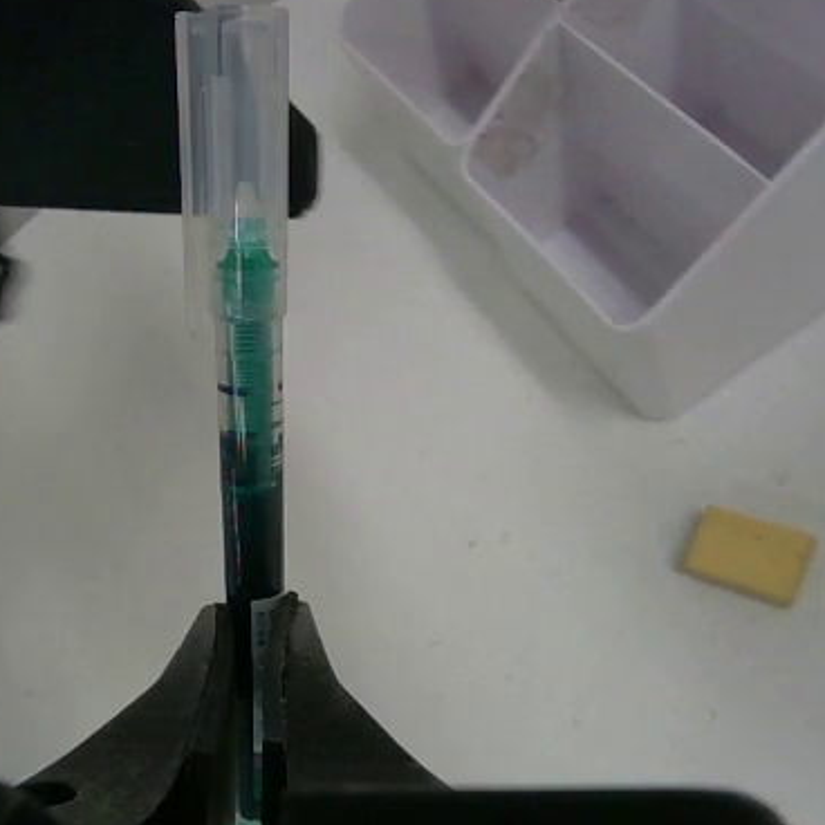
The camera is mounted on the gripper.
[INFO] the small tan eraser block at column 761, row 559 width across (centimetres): 2.3
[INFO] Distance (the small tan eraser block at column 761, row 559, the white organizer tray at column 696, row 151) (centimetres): 12.2
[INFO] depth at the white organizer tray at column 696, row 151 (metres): 0.242
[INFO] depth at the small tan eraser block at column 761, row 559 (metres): 0.270
